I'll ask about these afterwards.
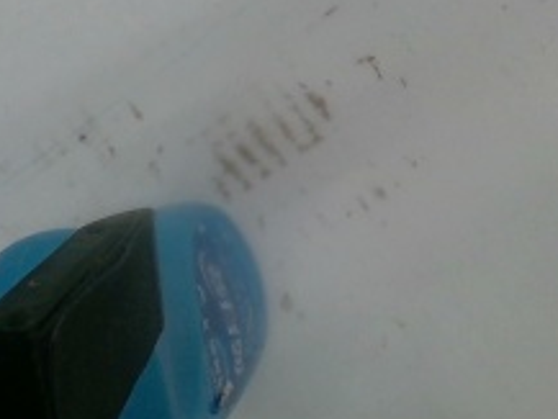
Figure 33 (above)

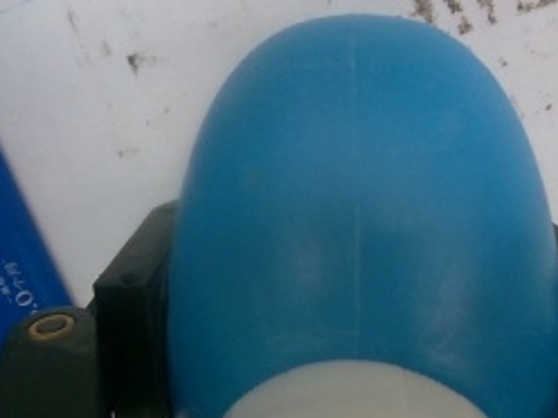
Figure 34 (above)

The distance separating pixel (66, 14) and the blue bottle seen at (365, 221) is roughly 20.0 cm.
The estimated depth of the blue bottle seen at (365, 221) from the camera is 6.8 cm.
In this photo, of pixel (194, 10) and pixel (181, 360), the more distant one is pixel (194, 10).
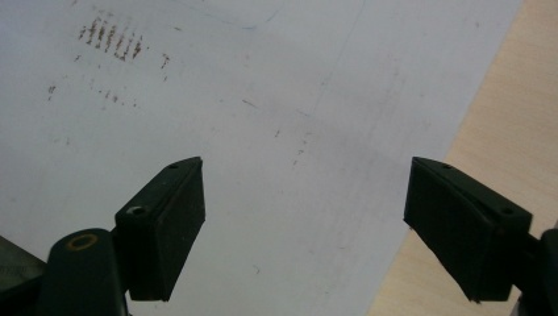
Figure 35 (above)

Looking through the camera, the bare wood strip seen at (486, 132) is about 26.3 cm away.
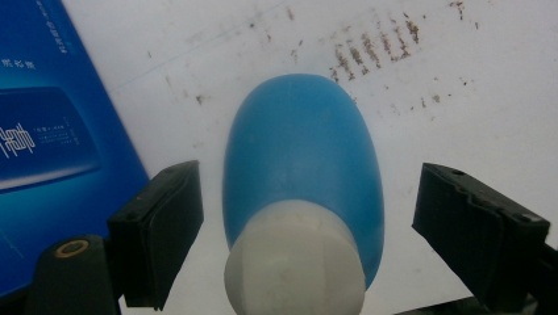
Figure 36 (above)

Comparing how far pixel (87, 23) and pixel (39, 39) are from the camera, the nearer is pixel (39, 39).
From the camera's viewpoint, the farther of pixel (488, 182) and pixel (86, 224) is pixel (488, 182).
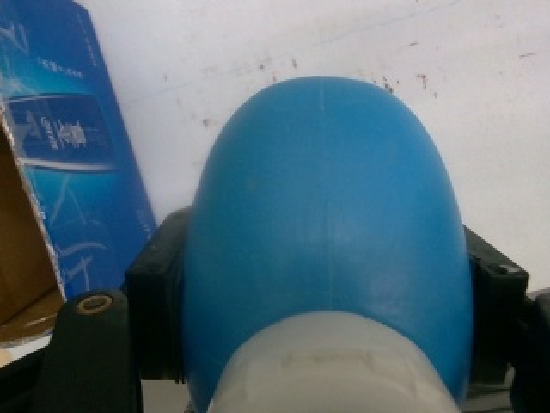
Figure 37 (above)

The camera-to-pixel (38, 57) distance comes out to 25.3 cm.
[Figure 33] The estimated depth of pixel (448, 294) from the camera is 28.5 cm.
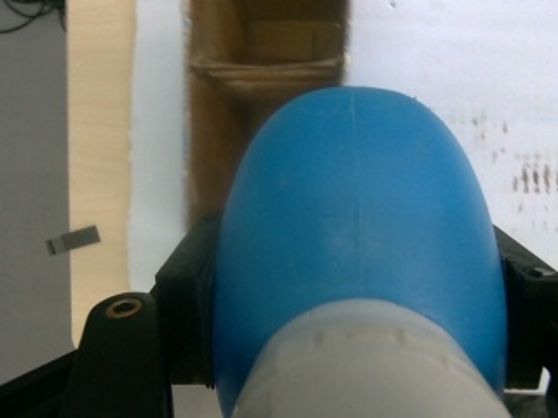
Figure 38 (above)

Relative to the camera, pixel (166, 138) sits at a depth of 42.8 cm.
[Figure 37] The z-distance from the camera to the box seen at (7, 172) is 32.3 cm.
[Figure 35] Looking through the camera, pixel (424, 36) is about 25.7 cm away.
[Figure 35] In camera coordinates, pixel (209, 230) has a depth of 27.5 cm.
